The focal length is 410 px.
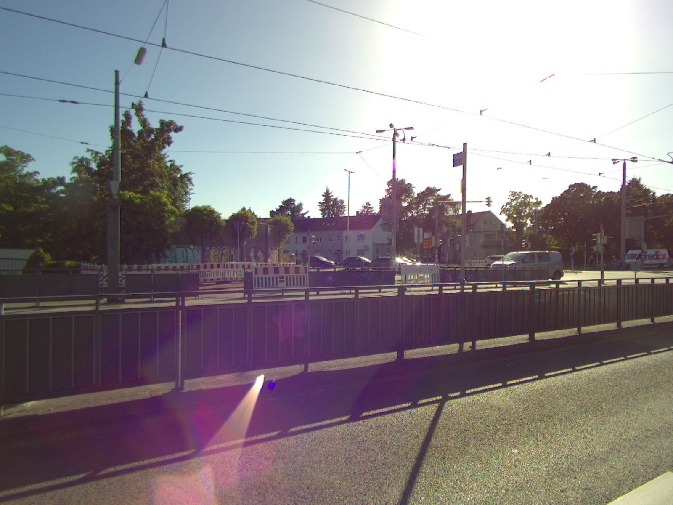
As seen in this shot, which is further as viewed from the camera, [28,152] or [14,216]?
[28,152]

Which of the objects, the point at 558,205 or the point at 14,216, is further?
the point at 558,205

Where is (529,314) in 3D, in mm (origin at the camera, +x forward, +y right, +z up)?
(6947, 3271, -1001)

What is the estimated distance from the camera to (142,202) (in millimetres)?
20954

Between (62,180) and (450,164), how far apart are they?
43.9m

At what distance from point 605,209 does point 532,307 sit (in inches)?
2722

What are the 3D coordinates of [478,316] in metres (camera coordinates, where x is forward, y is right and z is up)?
(6.47, 2.23, -0.97)

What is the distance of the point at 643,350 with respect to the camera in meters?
6.52

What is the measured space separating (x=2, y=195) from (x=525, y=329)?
4615 cm

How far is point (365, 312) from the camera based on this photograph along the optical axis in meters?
5.38

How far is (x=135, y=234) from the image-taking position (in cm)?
2132

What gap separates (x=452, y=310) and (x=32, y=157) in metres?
45.7

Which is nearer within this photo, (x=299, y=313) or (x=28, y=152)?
(x=299, y=313)

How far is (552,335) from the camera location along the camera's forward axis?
7.07 m

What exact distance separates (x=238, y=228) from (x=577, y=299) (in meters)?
21.0

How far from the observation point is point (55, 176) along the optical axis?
39236 millimetres

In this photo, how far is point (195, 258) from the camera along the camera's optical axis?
23539 millimetres

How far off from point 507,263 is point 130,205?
2158 cm

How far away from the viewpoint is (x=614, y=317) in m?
8.44

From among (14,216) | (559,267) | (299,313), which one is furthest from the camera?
(14,216)

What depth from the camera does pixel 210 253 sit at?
2430cm

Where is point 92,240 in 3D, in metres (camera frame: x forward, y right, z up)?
(20.89, -12.19, 0.58)

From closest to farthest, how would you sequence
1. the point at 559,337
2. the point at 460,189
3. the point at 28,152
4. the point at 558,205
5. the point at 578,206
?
the point at 460,189 → the point at 559,337 → the point at 28,152 → the point at 578,206 → the point at 558,205
